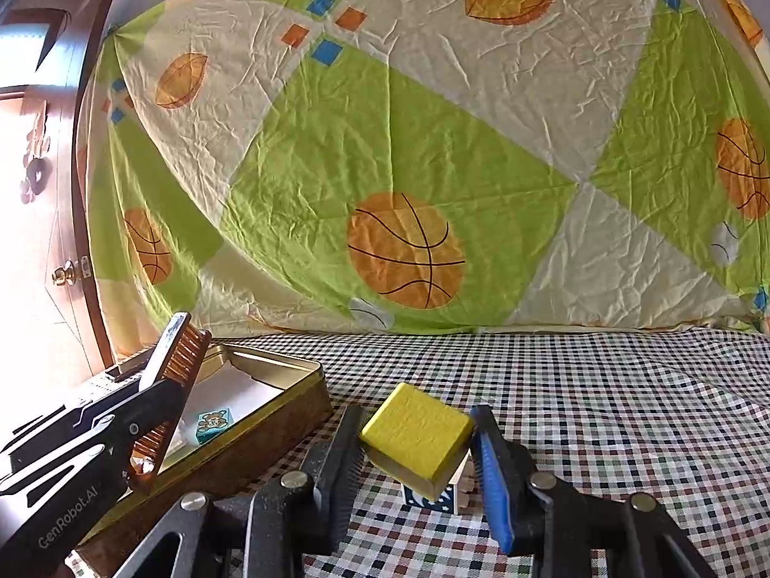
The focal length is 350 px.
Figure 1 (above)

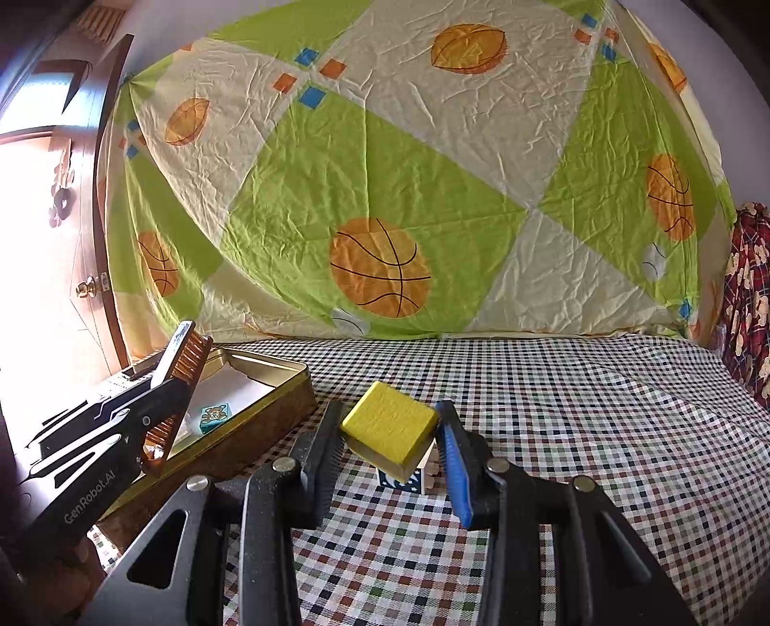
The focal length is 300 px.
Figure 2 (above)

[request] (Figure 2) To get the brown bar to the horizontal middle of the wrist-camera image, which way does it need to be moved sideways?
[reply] right
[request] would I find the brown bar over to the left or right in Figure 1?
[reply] left
